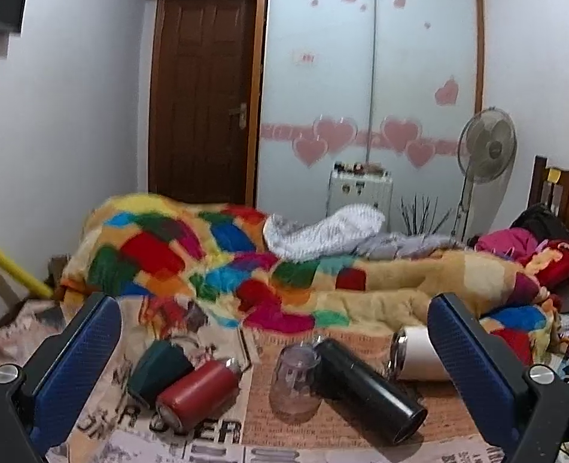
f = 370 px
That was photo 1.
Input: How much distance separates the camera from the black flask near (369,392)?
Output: 43.7 centimetres.
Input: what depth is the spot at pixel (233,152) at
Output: 292.2 centimetres.
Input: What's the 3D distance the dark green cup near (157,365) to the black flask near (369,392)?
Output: 28.1 centimetres.
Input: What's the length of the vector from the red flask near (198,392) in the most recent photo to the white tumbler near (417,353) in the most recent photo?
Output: 30.5 centimetres.
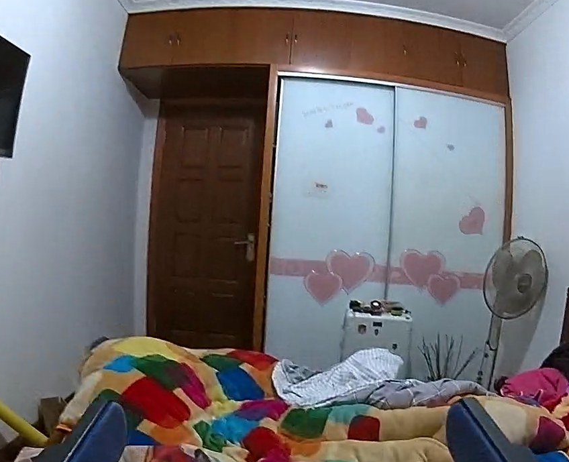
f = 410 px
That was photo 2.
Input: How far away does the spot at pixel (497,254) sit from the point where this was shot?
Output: 186.9 centimetres.
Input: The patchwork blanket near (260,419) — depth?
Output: 99.8 centimetres.
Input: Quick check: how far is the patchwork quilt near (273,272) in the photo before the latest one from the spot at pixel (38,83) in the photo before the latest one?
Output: 144.8 centimetres.
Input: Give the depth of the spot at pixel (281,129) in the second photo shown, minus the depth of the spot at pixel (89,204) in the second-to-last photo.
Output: 34.0 centimetres.
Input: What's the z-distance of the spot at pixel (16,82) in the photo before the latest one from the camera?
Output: 120.2 centimetres.
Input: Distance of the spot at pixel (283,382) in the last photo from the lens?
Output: 126.1 centimetres.
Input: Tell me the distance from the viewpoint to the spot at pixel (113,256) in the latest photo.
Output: 264.7 centimetres.
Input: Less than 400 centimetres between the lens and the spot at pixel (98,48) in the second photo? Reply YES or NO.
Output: YES.
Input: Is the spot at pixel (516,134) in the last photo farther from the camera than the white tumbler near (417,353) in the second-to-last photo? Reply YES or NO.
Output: YES.
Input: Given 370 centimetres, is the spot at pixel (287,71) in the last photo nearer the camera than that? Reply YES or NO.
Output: YES.
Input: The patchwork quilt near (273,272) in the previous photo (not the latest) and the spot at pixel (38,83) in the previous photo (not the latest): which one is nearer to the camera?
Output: The patchwork quilt near (273,272) in the previous photo (not the latest).
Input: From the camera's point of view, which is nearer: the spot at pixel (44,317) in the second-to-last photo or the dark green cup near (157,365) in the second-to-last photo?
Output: The dark green cup near (157,365) in the second-to-last photo.
